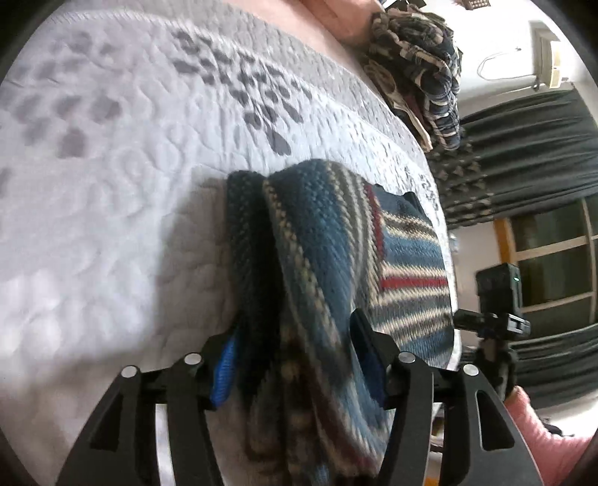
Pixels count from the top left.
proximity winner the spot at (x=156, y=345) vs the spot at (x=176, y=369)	spot at (x=176, y=369)
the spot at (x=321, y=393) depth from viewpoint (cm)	8.7
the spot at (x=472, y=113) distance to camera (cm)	164.3
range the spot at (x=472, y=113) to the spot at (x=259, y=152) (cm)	289.6
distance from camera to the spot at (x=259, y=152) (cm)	16.7
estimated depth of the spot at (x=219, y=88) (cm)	14.7
